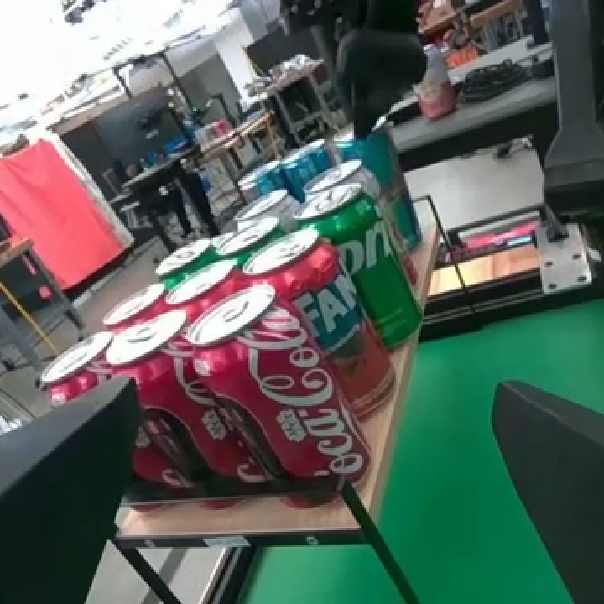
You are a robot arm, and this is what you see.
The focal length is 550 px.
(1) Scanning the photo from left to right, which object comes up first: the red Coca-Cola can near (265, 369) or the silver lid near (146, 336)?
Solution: The silver lid.
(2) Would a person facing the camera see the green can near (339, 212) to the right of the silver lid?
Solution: No.
